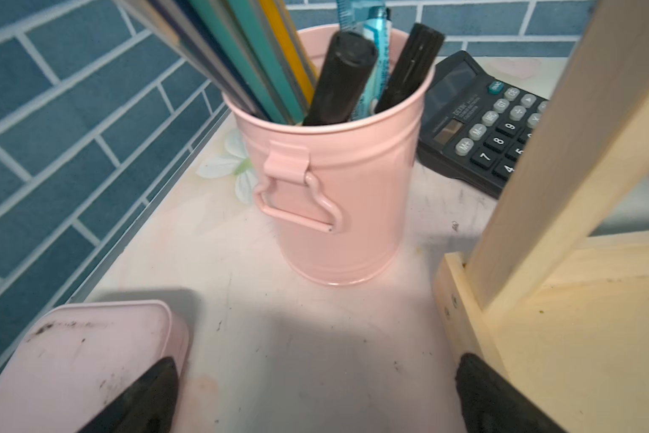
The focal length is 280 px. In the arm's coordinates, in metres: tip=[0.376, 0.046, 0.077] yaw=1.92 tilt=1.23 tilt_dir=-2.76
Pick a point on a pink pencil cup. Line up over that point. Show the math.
Pink pencil cup: pixel (333, 173)
Where the gripper would land: (329, 401)
Error right in the image ~ 0.009 m
Error up in the image ~ 0.055 m
Image right, in the arm's axes = (cos(yaw), sin(yaw)) = (cos(1.92), sin(1.92)) = (-0.342, 0.940)
Image up, in the arm's axes = (-sin(yaw), cos(yaw)) = (-0.940, -0.342)
Move = error right * image right + error up * image up = 0.009 * (-0.342, 0.940) + 0.055 * (-0.940, -0.342) = (-0.055, -0.010) m
New position = tip + move = (0.376, 0.046) + (-0.055, -0.010) = (0.321, 0.036) m
Distance to move = sqrt((-0.055)**2 + (-0.010)**2) = 0.056 m
Already lined up (within 0.02 m)? 0.056 >= 0.02, so no
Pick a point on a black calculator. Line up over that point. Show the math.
Black calculator: pixel (482, 114)
Where the gripper would land: (329, 401)
Error right in the image ~ 0.137 m
Error up in the image ~ 0.181 m
Image right, in the arm's axes = (cos(yaw), sin(yaw)) = (cos(1.92), sin(1.92)) = (-0.342, 0.940)
Image up, in the arm's axes = (-sin(yaw), cos(yaw)) = (-0.940, -0.342)
Move = error right * image right + error up * image up = 0.137 * (-0.342, 0.940) + 0.181 * (-0.940, -0.342) = (-0.217, 0.067) m
New position = tip + move = (0.376, 0.046) + (-0.217, 0.067) = (0.159, 0.113) m
Distance to move = sqrt((-0.217)**2 + 0.067**2) = 0.227 m
Already lined up (within 0.02 m)? 0.227 >= 0.02, so no
